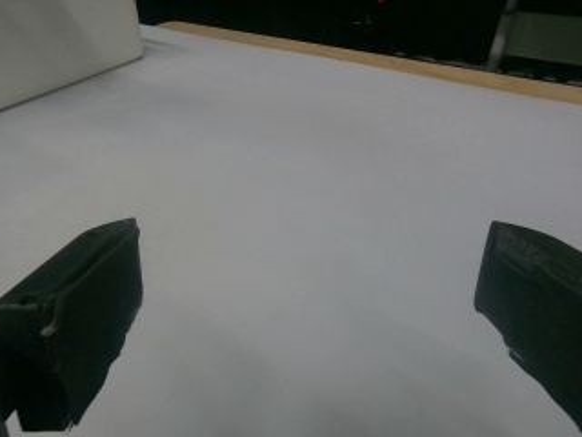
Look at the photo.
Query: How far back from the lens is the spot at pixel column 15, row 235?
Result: 23.8 centimeters
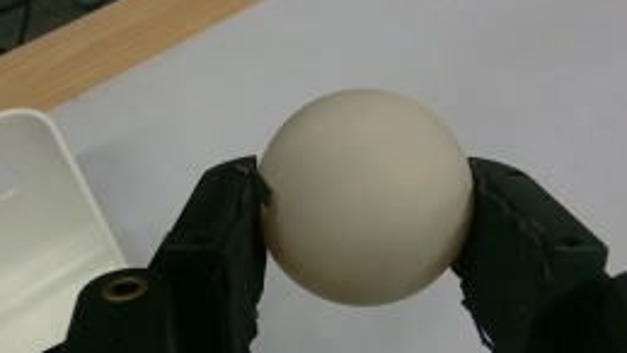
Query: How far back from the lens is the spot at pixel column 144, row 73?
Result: 35.7 centimeters
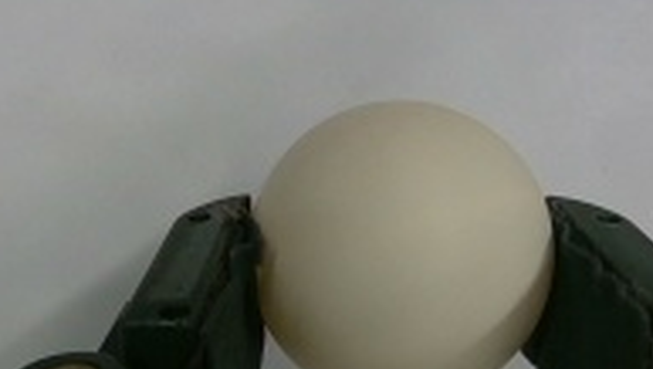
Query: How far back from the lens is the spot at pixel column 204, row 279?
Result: 8.1 centimeters
